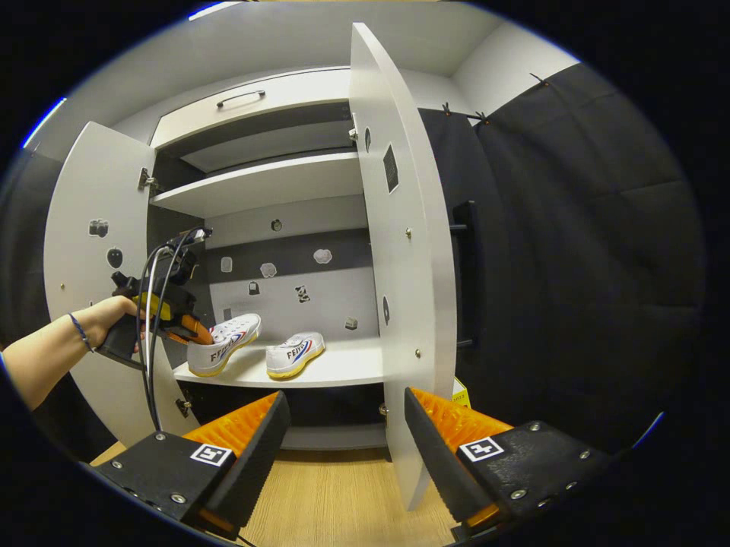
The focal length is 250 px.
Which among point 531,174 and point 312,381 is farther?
point 531,174

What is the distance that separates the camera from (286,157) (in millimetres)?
700

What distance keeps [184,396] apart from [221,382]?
168mm

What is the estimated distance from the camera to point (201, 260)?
2.248 ft

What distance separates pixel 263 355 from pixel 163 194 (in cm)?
58.0

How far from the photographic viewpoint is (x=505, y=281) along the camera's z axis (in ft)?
3.08

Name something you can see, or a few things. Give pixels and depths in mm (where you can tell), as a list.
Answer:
- wooden floor (333, 502)
- shelf (341, 368): 526 mm
- held shoe (222, 346): 426 mm
- placed shoe (296, 356): 485 mm

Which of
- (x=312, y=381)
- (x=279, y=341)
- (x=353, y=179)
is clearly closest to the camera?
(x=312, y=381)

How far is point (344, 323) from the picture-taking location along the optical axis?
792 mm

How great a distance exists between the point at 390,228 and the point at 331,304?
1.894 ft

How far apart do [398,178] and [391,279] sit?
0.450 feet

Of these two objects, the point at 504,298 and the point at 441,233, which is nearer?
the point at 441,233

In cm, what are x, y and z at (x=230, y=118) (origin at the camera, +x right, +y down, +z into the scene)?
(-30.9, -43.0, 39.8)

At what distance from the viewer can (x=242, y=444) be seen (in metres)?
0.07

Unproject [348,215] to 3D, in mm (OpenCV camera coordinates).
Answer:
(-51, -214, 765)

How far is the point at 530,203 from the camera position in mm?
825

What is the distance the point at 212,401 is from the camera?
558 mm

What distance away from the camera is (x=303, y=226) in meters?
0.75
